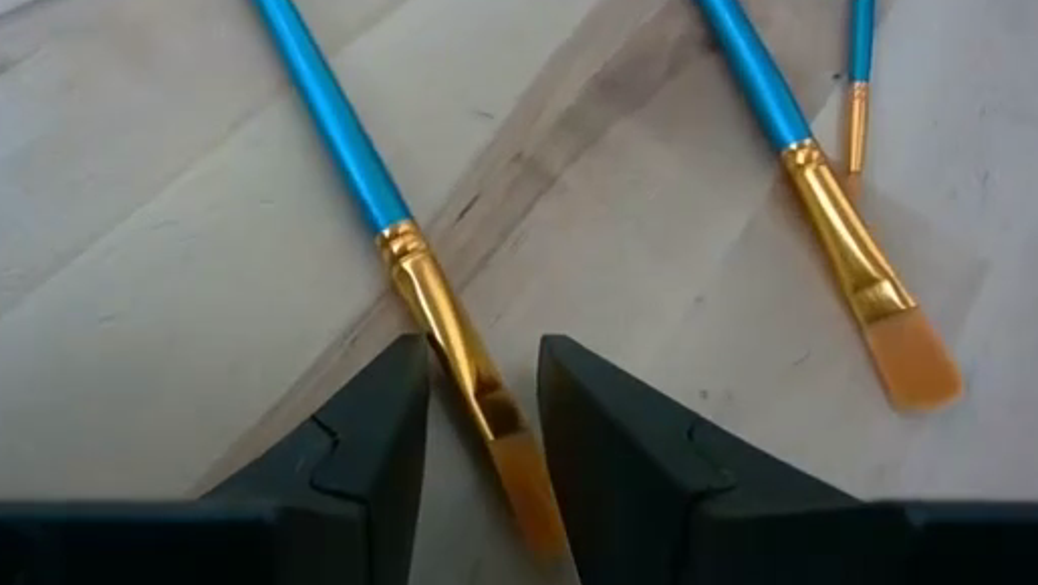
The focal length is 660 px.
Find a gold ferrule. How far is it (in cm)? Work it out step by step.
Location: (875, 291)
Opposite edges: (788, 150), (888, 313)
Size in the image = sqrt((888 - 788)**2 + (313 - 150)**2) = 191 px
Real size ~ 3.0 cm
Distance from the camera = focal length * real size / size in the image = 660 * 3.0 / 191 = 10.4 cm
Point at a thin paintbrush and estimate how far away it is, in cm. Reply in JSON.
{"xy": [853, 95], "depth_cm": 11.8}
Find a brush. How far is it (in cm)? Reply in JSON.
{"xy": [916, 368], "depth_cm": 9.7}
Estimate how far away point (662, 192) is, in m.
0.11
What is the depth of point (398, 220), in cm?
9.5
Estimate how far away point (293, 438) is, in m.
0.06
